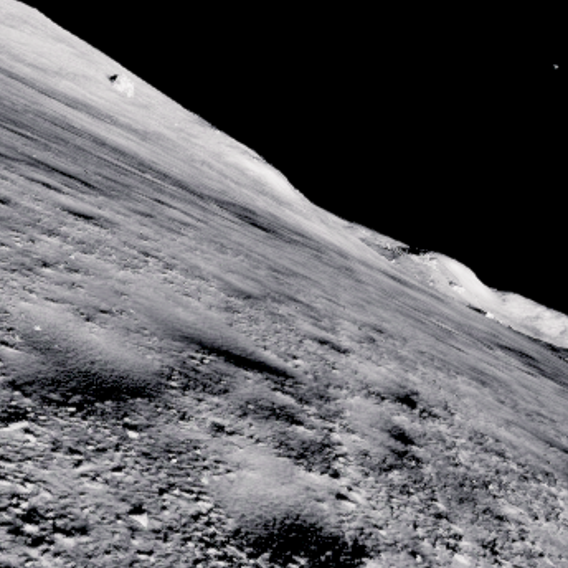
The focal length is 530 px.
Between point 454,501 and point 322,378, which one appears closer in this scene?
point 454,501

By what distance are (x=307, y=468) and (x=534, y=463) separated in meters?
4.11

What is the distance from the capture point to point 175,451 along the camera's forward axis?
2332 millimetres

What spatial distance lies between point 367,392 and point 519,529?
64.8 inches

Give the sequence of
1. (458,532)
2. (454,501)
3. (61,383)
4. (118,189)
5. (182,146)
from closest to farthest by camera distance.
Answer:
(61,383), (458,532), (454,501), (118,189), (182,146)

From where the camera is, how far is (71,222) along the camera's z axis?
534 centimetres

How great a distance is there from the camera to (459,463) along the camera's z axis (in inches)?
181

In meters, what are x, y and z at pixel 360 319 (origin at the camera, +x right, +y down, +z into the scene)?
(1.33, 0.63, 10.02)

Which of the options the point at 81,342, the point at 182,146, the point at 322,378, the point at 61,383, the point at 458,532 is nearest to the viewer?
the point at 61,383

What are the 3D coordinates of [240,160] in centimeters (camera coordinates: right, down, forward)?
(-666, -1788, 7572)

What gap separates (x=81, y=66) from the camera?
66403 mm

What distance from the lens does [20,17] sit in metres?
67.6

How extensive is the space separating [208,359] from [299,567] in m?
1.79

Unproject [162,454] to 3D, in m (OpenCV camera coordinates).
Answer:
(-0.53, 0.73, 2.25)

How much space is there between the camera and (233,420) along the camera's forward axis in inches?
117

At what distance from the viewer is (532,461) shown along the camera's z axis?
20.2 feet

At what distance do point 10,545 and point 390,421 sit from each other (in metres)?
3.65

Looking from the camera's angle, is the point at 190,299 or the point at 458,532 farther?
the point at 190,299

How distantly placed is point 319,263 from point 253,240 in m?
4.96

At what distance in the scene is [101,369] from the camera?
8.71 feet

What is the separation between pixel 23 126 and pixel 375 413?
1148cm

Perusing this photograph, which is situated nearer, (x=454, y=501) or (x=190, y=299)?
(x=454, y=501)

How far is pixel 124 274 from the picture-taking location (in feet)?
14.8
